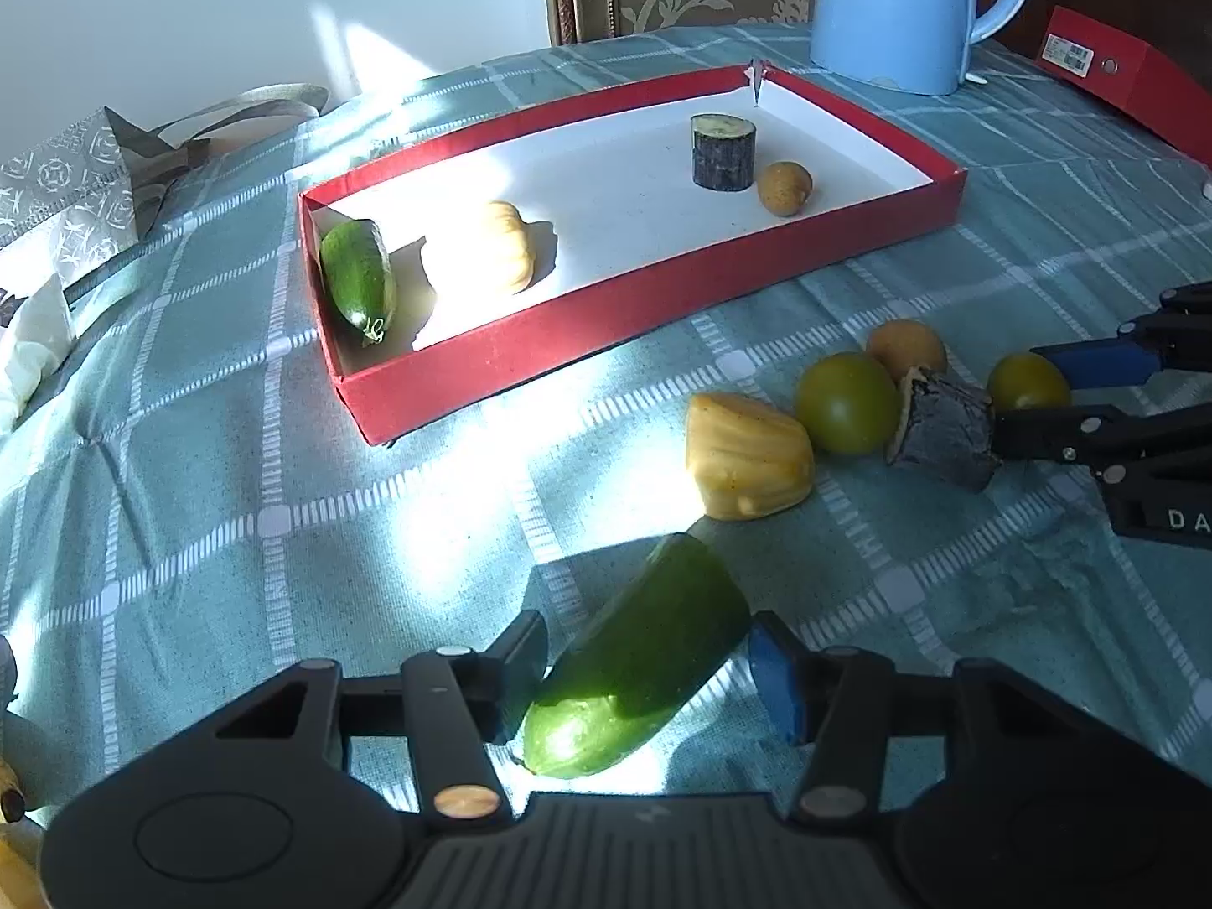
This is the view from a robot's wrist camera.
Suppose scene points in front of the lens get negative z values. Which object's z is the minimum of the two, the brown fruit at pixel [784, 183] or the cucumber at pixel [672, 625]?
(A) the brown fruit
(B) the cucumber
(A) the brown fruit
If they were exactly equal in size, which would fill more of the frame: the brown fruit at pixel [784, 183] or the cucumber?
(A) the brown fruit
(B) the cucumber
(B) the cucumber
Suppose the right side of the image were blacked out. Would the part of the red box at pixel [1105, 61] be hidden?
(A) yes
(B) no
(A) yes
